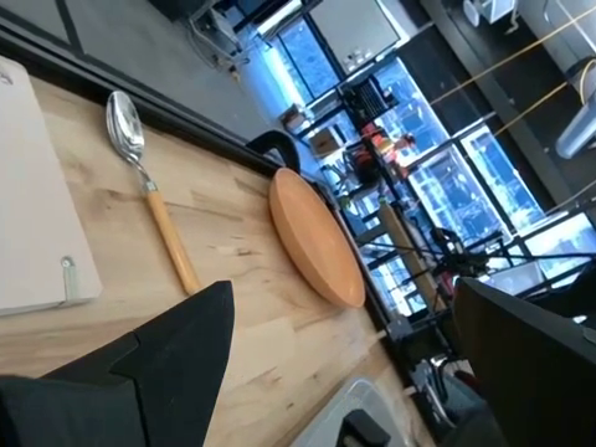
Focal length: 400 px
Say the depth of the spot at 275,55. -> 4.806 metres
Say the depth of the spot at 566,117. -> 4.018 metres
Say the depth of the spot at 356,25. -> 4.514 metres
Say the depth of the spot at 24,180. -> 0.241 metres
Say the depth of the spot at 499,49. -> 4.171 metres
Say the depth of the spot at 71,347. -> 0.223 metres
